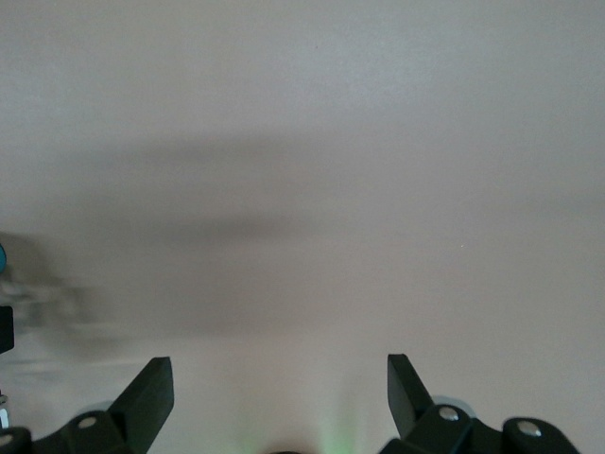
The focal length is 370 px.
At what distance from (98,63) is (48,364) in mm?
474

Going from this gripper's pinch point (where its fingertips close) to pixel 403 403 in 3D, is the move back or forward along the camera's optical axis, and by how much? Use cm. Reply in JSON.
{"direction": "back", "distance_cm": 3.9}

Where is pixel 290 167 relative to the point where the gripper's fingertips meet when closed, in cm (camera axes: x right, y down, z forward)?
(-0.8, -14.0, 32.4)

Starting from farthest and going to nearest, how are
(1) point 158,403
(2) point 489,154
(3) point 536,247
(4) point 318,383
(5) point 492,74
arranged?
(4) point 318,383, (3) point 536,247, (2) point 489,154, (5) point 492,74, (1) point 158,403

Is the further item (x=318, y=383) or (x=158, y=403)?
(x=318, y=383)

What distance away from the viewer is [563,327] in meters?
0.575

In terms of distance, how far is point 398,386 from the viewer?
13.1 cm

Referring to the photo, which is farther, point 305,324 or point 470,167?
point 305,324

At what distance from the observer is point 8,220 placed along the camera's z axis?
50.6cm

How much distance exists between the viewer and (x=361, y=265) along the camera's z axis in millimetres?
535

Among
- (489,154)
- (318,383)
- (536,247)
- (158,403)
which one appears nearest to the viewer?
(158,403)

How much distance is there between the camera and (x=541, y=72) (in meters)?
0.452

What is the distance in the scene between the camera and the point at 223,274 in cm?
53.8

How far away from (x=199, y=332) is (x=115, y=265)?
0.161m

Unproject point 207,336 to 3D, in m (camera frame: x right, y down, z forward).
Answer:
(-0.153, 0.169, 0.572)

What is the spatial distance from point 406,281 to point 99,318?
1.550 ft

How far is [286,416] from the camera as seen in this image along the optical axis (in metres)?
0.627

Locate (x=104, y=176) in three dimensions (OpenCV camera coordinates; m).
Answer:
(-0.269, -0.070, 0.488)

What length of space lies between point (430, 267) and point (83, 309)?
20.77 inches

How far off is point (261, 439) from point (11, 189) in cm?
55.5

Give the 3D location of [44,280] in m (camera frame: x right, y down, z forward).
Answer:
(-0.385, 0.077, 0.536)

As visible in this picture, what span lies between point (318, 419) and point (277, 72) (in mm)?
556

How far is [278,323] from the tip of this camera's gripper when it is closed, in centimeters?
41.2

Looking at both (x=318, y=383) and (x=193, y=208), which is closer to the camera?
(x=193, y=208)

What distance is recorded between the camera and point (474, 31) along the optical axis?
436 mm

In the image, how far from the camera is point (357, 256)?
0.531m

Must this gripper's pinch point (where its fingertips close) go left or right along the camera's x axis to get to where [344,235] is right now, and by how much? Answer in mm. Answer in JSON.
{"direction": "right", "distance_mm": 67}
